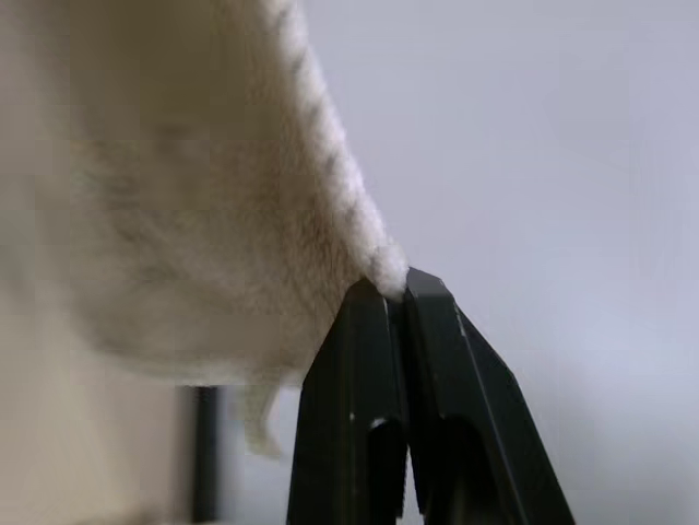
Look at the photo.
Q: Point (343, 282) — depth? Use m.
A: about 0.090 meters
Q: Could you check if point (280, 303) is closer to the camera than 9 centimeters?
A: no
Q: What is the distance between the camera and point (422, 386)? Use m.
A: about 0.064 meters
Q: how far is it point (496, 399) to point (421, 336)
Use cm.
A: about 1.4 centimeters
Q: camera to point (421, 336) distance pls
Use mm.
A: about 69 millimeters
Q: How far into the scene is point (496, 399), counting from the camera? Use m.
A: about 0.064 meters
